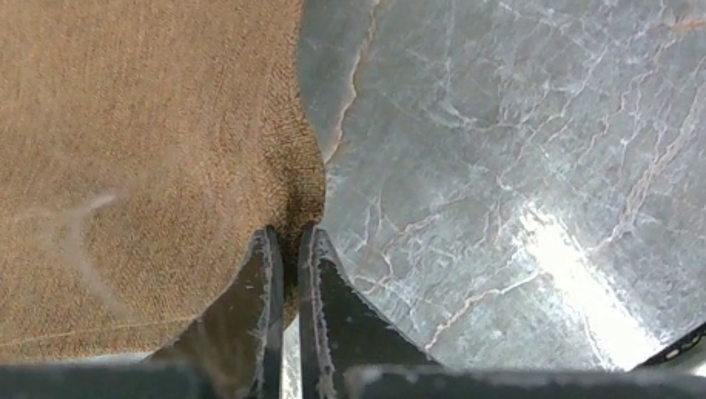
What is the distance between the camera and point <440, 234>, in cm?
Depth: 25.8 cm.
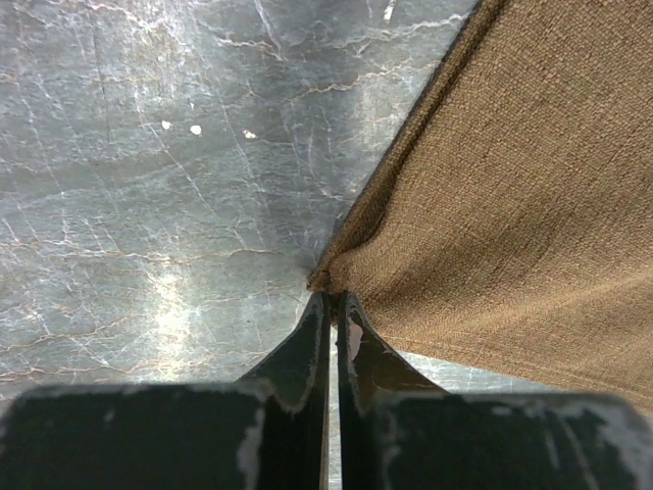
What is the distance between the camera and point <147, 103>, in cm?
Depth: 11.1 cm.
